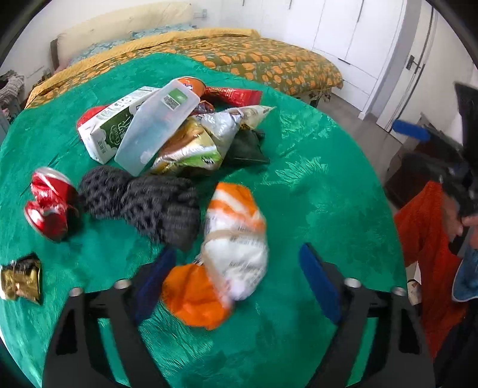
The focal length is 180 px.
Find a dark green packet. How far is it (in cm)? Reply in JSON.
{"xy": [248, 145], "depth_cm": 18.8}
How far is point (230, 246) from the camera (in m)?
0.10
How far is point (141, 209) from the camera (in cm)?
10.8
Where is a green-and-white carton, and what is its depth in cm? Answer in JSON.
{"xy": [113, 127], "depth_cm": 16.1}
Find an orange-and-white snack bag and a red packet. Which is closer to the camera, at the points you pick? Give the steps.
Orange-and-white snack bag: at (229, 247), depth ≈ 10.3 cm
Red packet: at (235, 95), depth ≈ 24.7 cm
Compare the depths: 10.3 < 24.7
Closer to the camera: orange-and-white snack bag
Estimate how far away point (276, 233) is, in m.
0.15
